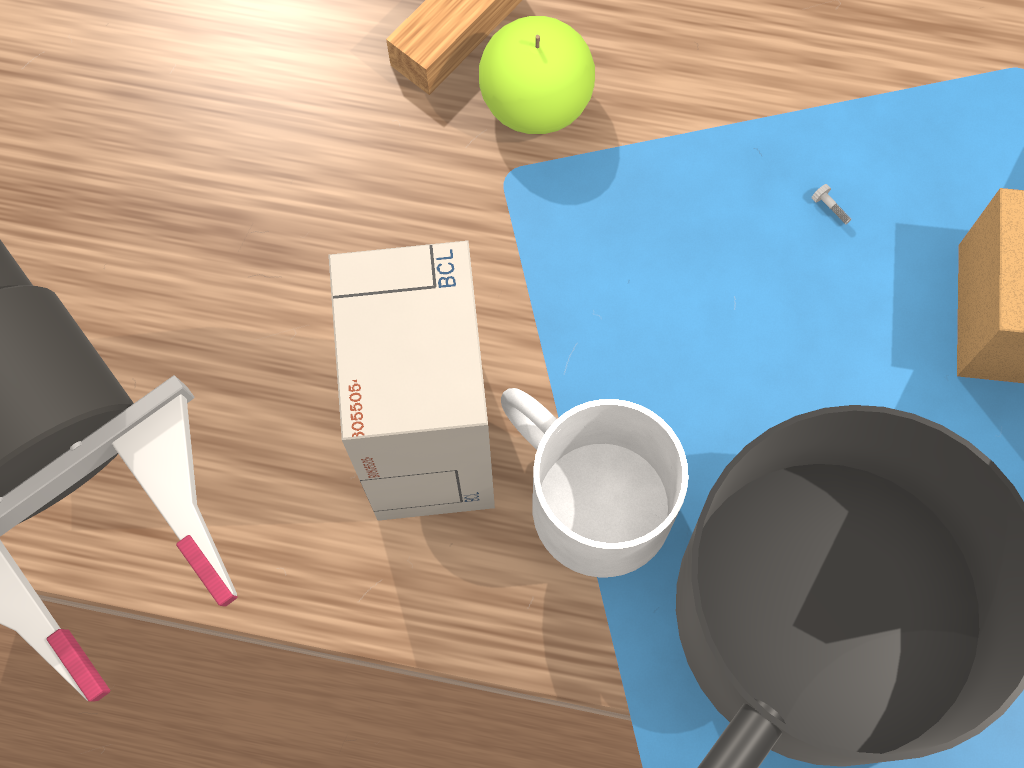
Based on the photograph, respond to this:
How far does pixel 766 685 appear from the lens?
28.85 inches

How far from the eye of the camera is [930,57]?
0.856 m

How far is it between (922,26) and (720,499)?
341 millimetres

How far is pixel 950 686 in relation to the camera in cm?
73.2

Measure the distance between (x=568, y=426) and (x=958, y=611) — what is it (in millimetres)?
233

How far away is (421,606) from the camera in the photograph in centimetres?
75.1

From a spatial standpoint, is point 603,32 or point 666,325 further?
point 603,32

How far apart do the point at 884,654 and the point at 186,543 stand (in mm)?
401

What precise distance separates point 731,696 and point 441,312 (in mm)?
231

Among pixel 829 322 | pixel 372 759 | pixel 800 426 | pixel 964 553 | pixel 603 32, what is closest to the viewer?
pixel 800 426

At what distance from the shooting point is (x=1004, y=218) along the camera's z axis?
0.738 meters

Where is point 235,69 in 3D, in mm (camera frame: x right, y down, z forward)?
(-170, -194, 857)

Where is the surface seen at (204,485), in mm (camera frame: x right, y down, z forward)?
(-171, 56, 774)

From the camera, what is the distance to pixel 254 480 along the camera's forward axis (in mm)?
774

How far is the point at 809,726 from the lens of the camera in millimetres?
726

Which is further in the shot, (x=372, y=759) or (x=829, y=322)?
(x=372, y=759)

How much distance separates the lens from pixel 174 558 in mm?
761
